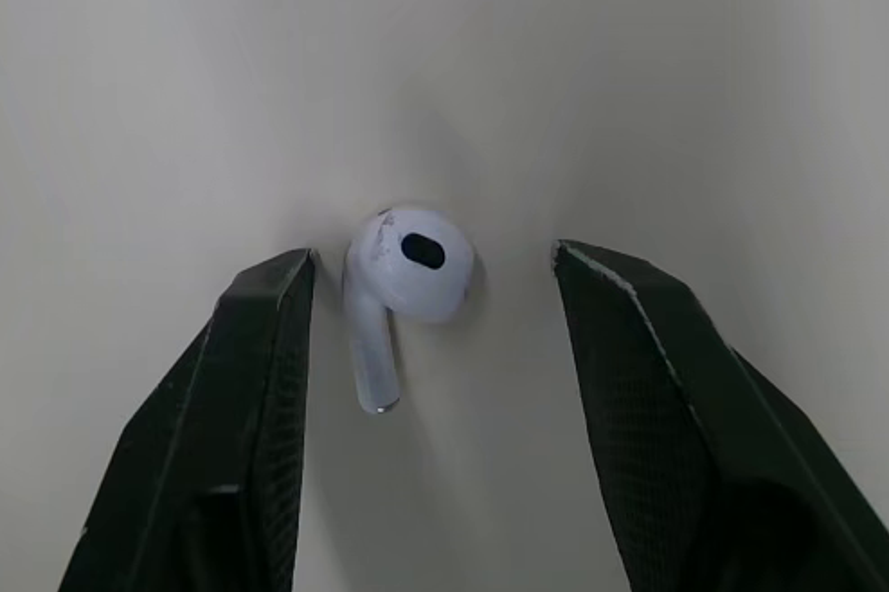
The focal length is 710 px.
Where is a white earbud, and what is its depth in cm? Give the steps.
Pixel: (407, 260)
Opposite edges: (352, 354), (444, 216)
Span in the image = √((444 − 352)² + (354 − 216)²) = 166 px
True span ≈ 2.4 cm
Depth = focal length × true span ÷ span in the image = 710 × 2.4 ÷ 166 = 10.3 cm
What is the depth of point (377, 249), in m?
0.10
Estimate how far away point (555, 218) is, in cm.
9.9
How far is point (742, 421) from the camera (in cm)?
6.2
